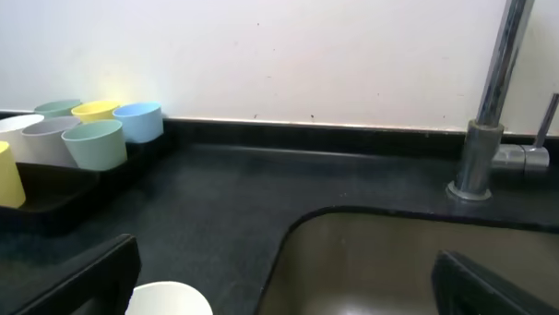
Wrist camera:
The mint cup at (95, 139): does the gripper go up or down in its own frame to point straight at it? It's down.
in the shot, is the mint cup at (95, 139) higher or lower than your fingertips The mint cup at (95, 139) is higher in the shot.
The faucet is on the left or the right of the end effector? Right.
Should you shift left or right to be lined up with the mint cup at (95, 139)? Left for the mint cup at (95, 139).
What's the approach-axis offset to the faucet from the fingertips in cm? 25.5cm more.
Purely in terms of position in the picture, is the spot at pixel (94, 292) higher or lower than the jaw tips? In the picture, the spot at pixel (94, 292) appears lower than the jaw tips.
